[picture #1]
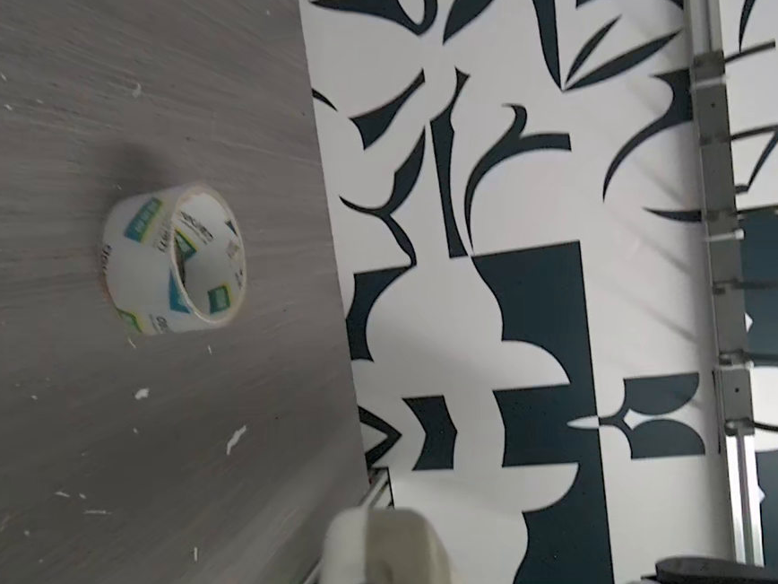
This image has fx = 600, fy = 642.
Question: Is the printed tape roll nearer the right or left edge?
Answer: left

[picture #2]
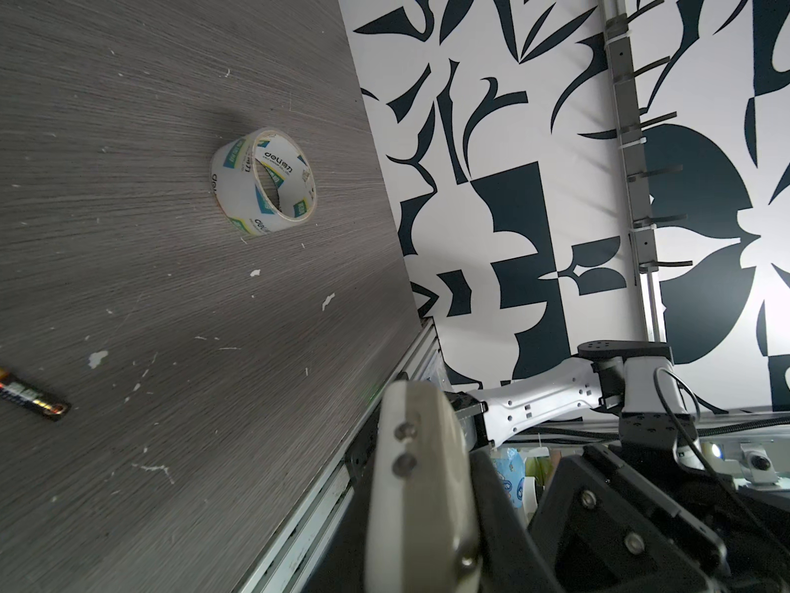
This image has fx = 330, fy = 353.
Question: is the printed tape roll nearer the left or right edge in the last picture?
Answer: left

